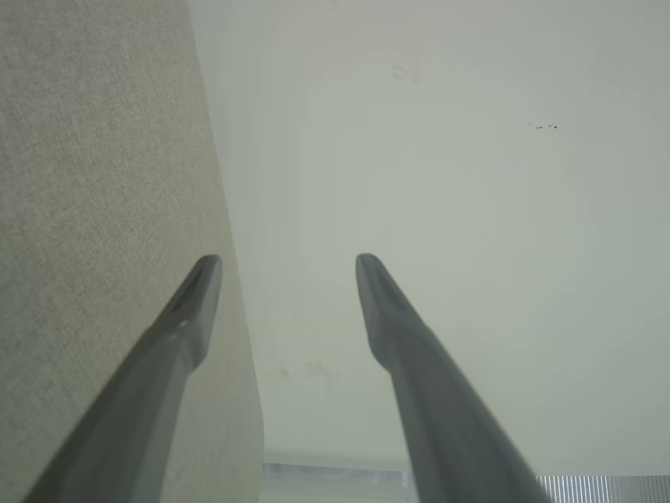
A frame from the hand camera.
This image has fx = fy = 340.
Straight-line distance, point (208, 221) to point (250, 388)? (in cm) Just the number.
30.9
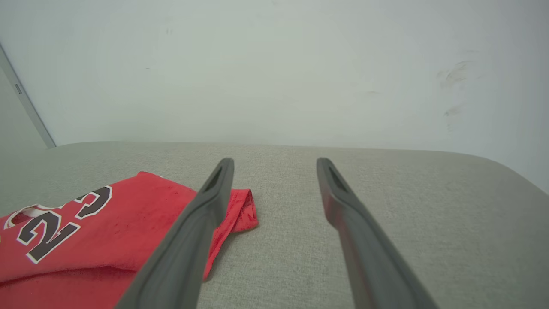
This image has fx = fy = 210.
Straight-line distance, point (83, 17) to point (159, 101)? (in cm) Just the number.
32.4
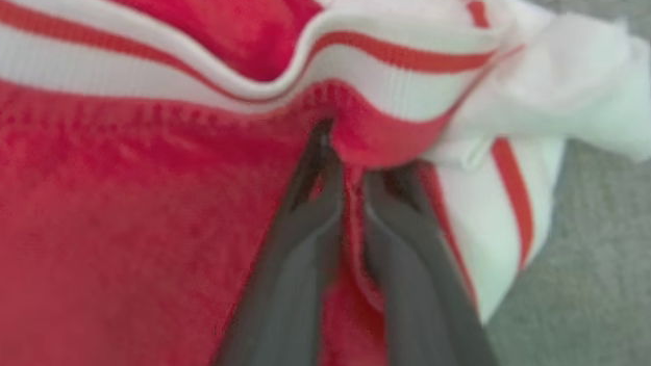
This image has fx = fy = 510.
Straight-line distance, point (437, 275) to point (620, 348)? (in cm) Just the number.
6.3
